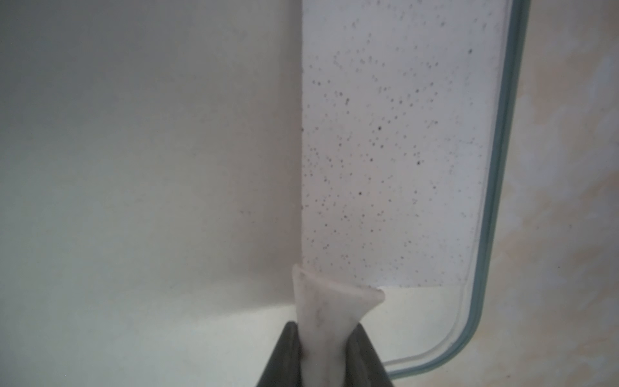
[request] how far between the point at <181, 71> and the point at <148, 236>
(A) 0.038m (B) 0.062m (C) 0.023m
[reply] B
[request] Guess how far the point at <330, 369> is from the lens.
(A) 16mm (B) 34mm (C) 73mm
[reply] C
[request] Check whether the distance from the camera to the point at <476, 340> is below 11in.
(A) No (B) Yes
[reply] B
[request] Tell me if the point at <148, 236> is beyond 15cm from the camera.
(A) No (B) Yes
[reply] A
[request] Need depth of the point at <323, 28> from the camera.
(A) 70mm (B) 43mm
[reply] A
